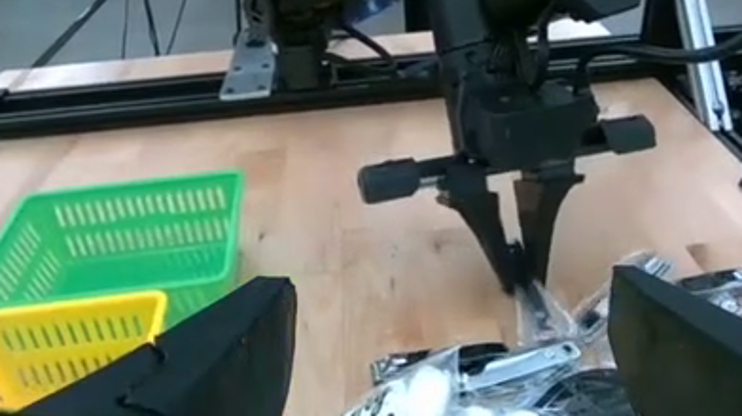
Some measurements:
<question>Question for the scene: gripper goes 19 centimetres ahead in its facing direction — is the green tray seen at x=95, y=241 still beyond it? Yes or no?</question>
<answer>yes</answer>
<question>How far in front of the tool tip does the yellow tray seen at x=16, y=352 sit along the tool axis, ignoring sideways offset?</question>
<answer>about 18.4 centimetres</answer>
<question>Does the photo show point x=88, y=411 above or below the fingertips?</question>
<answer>below</answer>
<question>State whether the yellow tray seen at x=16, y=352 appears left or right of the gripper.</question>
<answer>left</answer>
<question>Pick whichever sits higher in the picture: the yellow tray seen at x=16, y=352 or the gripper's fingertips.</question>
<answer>the gripper's fingertips</answer>
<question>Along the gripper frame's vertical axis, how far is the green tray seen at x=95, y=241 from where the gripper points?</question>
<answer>13.3 centimetres down</answer>
